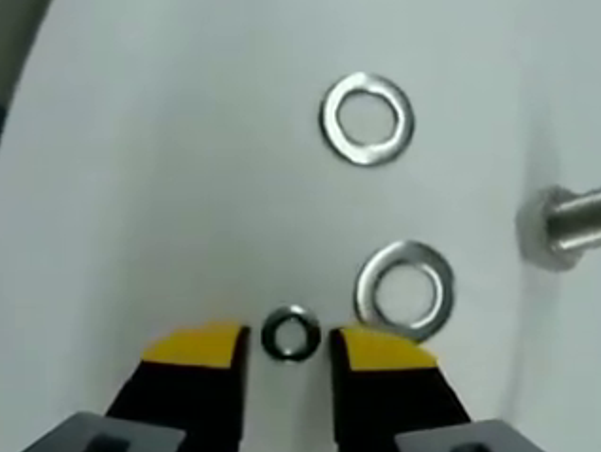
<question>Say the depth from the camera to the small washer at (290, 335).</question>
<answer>I'd estimate 0.130 meters.</answer>
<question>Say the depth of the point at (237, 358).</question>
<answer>I'd estimate 0.092 meters.</answer>
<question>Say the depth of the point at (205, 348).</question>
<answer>I'd estimate 0.092 meters.</answer>
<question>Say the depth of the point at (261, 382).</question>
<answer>I'd estimate 0.127 meters.</answer>
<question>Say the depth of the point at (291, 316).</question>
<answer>I'd estimate 0.131 meters.</answer>
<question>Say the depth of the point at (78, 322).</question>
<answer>I'd estimate 0.127 meters.</answer>
